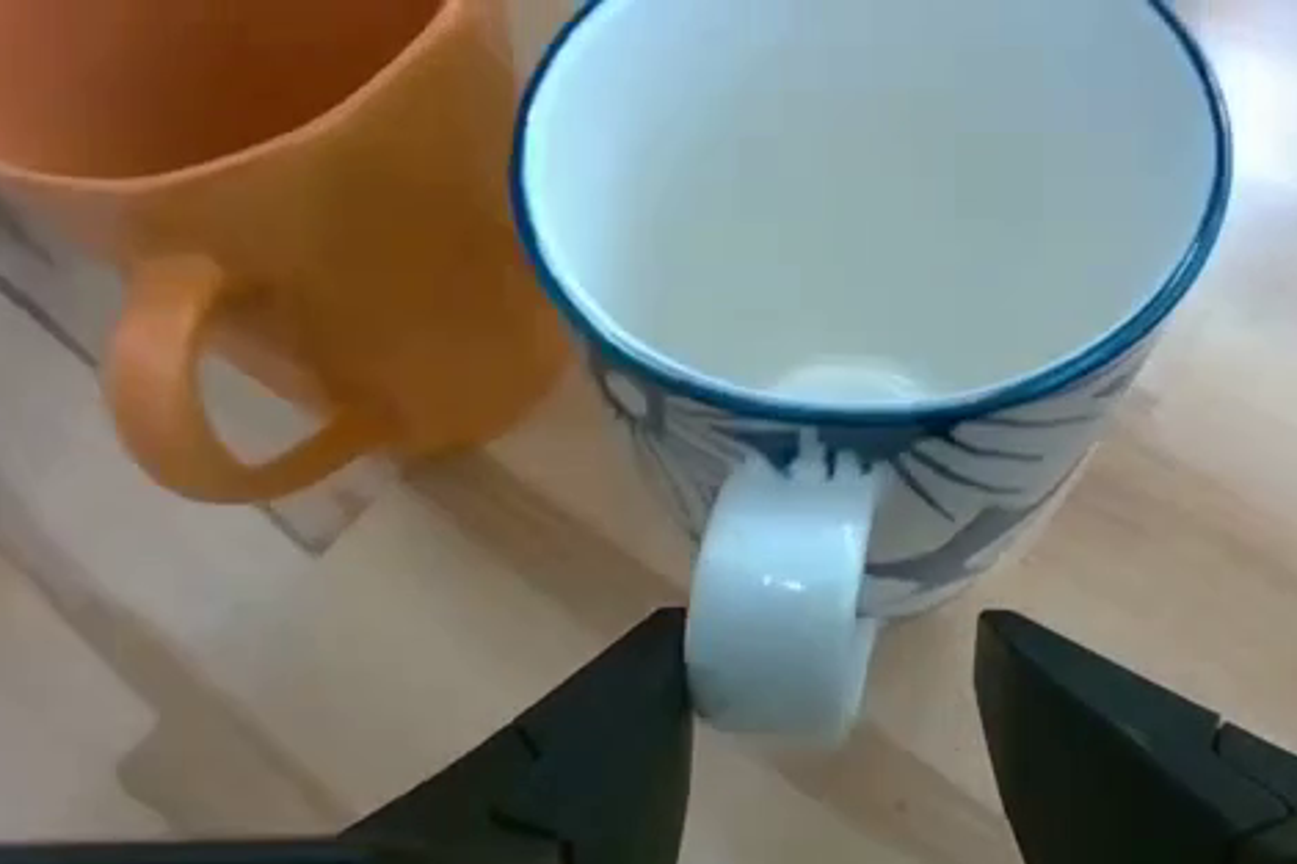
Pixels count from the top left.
Q: If this photo were flipped left-to-right, would the orange mug @ (150, 92) be to the left or right of the handle @ (782, 639)?
A: Right.
Q: Which has fewer pixel columns between it and the image's left edge: the orange mug @ (150, 92) or the handle @ (782, 639)?
A: The orange mug.
Q: A gripper starting at the camera moves straight at a fixed speed. Which of the handle @ (782, 639) or the orange mug @ (150, 92) takes less time to reach?
A: The handle.
